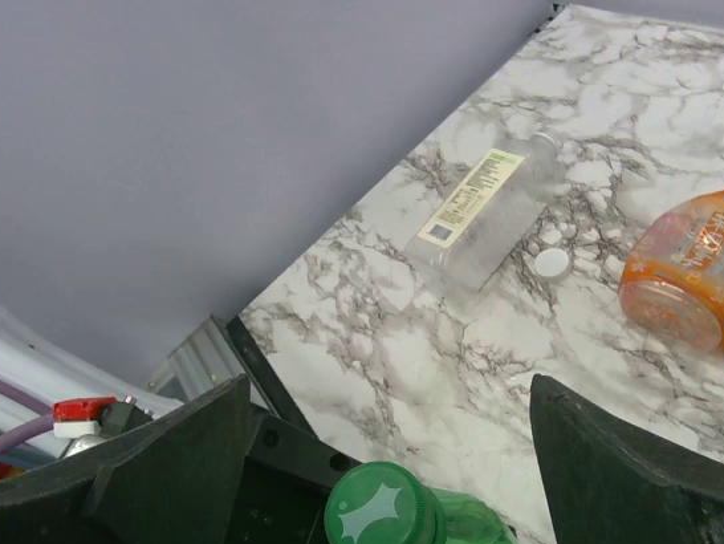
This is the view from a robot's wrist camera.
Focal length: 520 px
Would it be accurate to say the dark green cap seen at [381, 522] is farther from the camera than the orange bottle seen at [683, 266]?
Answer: No
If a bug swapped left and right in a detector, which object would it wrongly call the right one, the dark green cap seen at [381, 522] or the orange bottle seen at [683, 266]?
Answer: The dark green cap
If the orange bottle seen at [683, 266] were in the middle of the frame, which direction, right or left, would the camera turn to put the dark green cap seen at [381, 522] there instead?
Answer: Left
